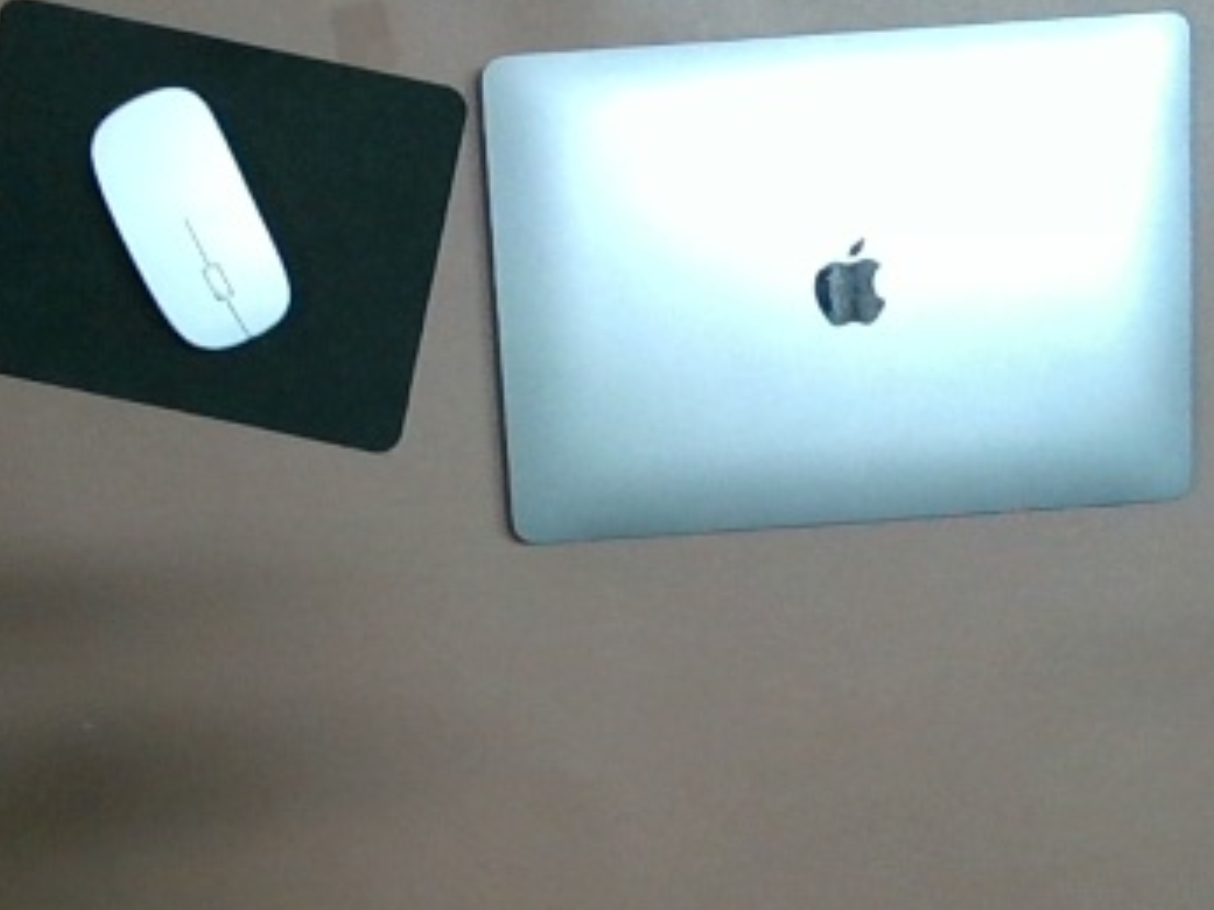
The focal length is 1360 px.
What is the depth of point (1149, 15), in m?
0.571
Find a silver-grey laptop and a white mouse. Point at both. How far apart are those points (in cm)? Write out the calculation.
Silver-grey laptop: at (865, 274), depth: about 58.4 cm
White mouse: at (173, 180), depth: about 56.8 cm
Offset in the image plane: about 29.7 cm
Depth offset = 58.4 - 56.8 = 1.6 cm
Distance = sqrt(offset in the image plane^2 + depth offset^2) = sqrt(29.7^2 + 1.6^2) = 29.7 cm
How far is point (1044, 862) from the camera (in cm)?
62.2
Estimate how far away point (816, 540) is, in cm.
60.5
